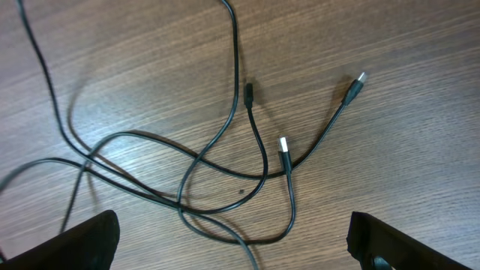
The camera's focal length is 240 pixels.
If you rotated the image a full 360 degrees, which side of the USB plug at x=359, y=81 would the white-tipped plug at x=284, y=145 be on, left or right? Left
If the white-tipped plug at x=284, y=145 and the USB plug at x=359, y=81 were both pushed rightward across the camera's view, which of the white-tipped plug at x=284, y=145 or the USB plug at x=359, y=81 would be in the lead? The USB plug
